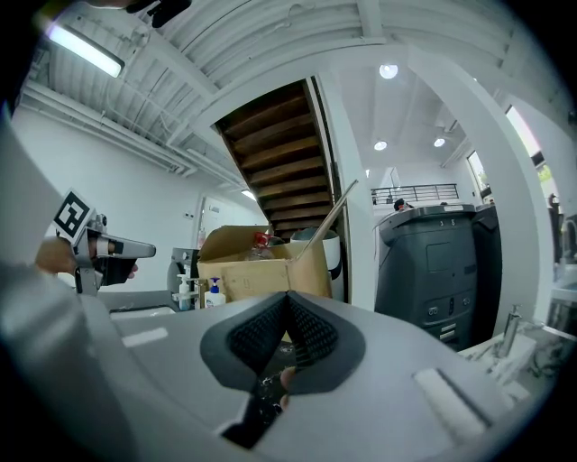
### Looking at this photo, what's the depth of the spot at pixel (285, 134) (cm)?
148.9 cm

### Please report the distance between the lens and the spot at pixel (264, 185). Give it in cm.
216.5 cm

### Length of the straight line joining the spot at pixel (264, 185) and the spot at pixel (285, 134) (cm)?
88.7 cm

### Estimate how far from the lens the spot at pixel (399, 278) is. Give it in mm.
548 mm

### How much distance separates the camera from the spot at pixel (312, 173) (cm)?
184.7 cm

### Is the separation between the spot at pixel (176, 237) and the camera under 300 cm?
yes

